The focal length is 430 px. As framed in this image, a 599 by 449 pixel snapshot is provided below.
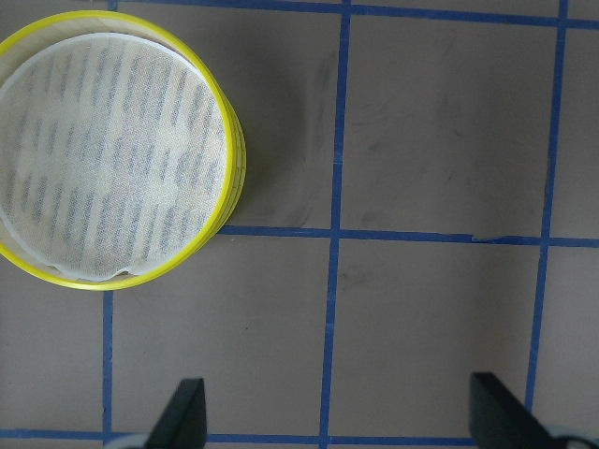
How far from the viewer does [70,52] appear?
35.7 cm

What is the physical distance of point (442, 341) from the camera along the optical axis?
0.49 metres

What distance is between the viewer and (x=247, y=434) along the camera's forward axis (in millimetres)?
491

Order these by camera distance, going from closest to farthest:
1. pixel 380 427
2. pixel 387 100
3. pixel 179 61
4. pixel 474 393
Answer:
1. pixel 474 393
2. pixel 179 61
3. pixel 387 100
4. pixel 380 427

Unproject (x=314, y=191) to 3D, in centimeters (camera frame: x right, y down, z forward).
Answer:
(1.1, -3.3, 47.0)

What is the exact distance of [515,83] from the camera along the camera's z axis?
469 millimetres

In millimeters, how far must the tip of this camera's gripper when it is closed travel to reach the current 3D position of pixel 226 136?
235

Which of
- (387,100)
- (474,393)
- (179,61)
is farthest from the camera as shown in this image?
(387,100)

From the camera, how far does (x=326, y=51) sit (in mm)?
457

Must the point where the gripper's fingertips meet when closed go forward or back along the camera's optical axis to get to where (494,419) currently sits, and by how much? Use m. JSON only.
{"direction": "back", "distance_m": 0.034}

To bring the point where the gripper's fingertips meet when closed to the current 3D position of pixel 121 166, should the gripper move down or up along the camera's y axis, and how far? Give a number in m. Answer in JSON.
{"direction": "up", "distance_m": 0.107}

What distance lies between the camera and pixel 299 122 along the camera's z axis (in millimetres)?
462

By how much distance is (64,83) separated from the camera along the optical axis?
14.30 inches

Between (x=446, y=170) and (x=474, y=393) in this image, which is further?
(x=446, y=170)

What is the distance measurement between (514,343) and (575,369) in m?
0.08

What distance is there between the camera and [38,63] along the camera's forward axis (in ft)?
1.16

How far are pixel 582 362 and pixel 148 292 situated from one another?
50.3 cm

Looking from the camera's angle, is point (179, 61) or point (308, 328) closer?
point (179, 61)

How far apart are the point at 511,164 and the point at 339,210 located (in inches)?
7.76

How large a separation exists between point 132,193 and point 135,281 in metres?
0.08

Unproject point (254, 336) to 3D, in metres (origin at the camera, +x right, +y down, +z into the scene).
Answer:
(-0.057, 0.127, 0.481)

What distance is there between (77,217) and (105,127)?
0.268ft

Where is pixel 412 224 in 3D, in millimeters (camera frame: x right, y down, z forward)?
(118, 3, 478)

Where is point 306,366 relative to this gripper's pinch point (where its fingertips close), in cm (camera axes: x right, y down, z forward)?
(-0.9, 10.3, 32.7)

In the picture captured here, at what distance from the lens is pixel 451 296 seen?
1.598 ft

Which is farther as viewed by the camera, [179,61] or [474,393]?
[179,61]

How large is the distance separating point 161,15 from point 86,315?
1.080ft
